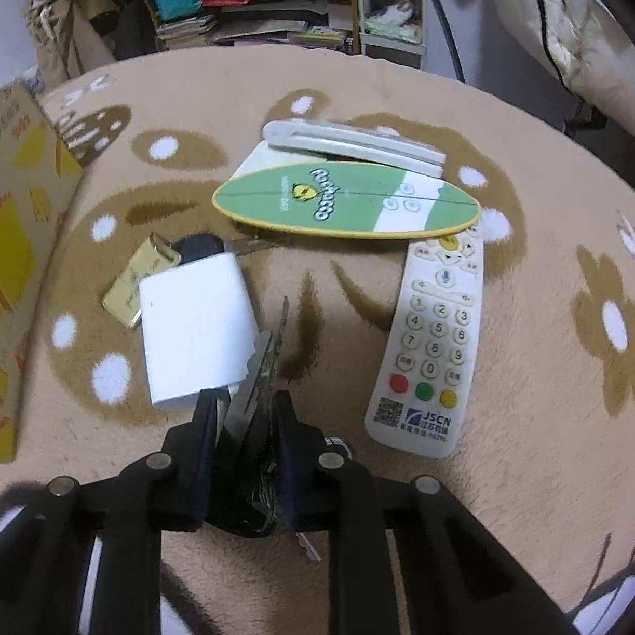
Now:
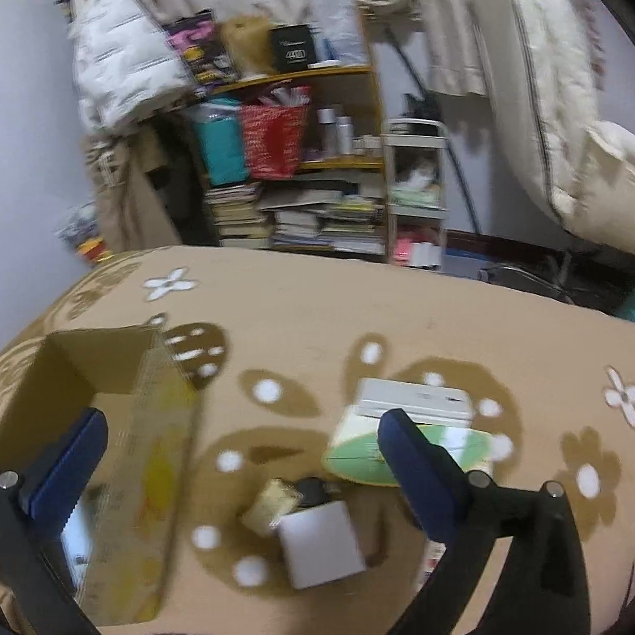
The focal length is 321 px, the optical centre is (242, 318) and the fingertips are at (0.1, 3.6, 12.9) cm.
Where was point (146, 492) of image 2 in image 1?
out of view
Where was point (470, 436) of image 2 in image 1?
[444, 190]
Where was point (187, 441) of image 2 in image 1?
[62, 216]
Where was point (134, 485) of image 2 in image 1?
out of view
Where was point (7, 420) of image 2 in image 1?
out of view
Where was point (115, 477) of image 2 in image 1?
out of view
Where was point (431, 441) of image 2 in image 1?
[381, 181]
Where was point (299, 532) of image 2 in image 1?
[158, 300]
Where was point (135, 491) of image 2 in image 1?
out of view
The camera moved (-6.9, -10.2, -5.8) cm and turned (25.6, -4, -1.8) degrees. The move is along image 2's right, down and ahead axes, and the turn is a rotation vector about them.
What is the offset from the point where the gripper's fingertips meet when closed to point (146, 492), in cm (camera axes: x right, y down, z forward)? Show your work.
In image 1: out of view, so can't triangulate
Depth: about 20.3 cm
Right of the camera: about -7.0 cm
Down from the camera: about 12.9 cm
Offset = (right, down, depth) - fingertips = (-7.0, 12.9, 20.3) - (0.1, 3.6, 12.9) = (-7.1, 9.3, 7.4) cm
Would the fingertips close on that exact spot? no
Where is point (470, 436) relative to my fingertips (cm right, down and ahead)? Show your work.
In image 1: (444, 190)
Lens distortion: too large to triangulate
Depth: about 20.8 cm
Right of the camera: about 19.4 cm
Down from the camera: about 10.1 cm
Offset = (right, down, depth) - fingertips = (19.4, 10.1, 20.8) - (0.1, 3.6, 12.9) = (19.3, 6.5, 7.9) cm
Would the fingertips close on that exact spot? no
